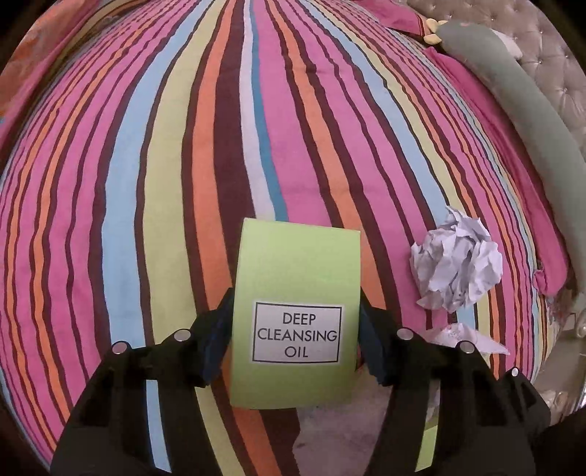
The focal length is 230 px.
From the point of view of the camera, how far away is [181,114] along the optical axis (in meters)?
0.158

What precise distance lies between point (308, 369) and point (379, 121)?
235 millimetres

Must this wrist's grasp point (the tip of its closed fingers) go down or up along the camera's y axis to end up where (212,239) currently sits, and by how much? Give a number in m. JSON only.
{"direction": "up", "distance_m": 0.034}

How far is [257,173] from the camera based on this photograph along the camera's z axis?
0.510ft

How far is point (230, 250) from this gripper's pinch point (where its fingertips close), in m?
0.048

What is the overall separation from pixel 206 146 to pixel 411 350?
0.179 meters

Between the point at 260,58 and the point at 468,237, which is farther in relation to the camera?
the point at 260,58

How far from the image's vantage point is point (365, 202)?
0.168 metres

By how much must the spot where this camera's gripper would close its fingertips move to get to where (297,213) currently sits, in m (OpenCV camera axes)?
(0.003, -0.052, 0.022)

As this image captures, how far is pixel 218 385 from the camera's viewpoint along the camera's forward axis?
110mm

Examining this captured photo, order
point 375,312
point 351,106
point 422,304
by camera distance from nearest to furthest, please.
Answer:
point 375,312 → point 422,304 → point 351,106

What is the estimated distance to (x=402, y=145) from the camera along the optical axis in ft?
0.661

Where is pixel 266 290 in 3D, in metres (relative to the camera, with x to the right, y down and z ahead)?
(-0.011, 0.021, 0.089)

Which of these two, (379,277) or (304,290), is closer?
(304,290)

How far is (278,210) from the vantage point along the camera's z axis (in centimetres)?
15.1

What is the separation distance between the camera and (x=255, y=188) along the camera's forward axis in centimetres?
15.2

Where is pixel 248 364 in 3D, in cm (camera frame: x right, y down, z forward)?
(-1.8, 5.1, 7.9)

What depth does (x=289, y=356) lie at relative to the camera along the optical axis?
0.082 metres

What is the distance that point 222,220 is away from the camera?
0.141 metres

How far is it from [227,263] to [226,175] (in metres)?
0.062

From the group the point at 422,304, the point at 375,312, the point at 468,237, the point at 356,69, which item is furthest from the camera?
the point at 356,69

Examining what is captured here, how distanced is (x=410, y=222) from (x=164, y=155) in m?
0.206

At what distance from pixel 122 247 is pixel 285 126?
0.519 ft

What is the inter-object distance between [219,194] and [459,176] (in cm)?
27.0

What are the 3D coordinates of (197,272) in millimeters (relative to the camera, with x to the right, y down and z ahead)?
(-58, 21, 128)

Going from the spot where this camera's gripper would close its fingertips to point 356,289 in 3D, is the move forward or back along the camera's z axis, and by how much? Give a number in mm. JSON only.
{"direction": "back", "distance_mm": 35}

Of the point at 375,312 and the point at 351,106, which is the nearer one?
the point at 375,312
